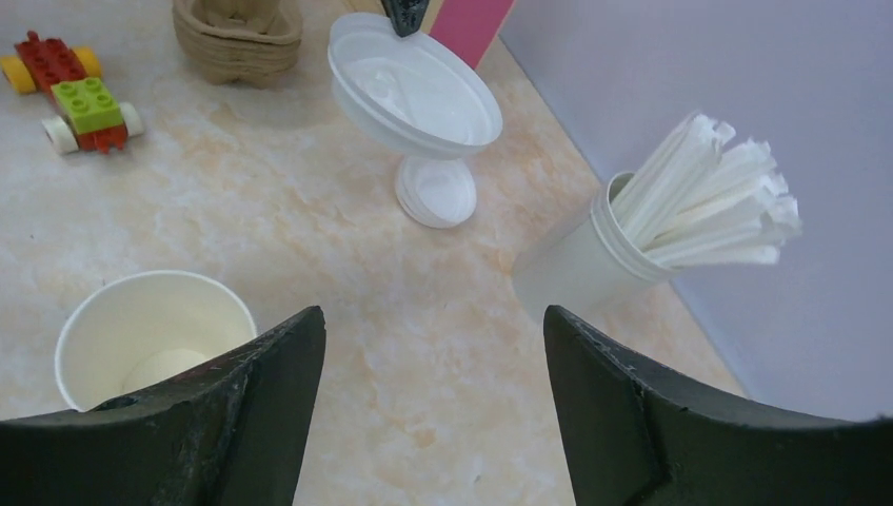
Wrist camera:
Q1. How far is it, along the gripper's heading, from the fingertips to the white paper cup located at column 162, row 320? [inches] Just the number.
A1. 2.9

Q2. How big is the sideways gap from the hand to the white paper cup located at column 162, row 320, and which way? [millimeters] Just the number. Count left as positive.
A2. +176

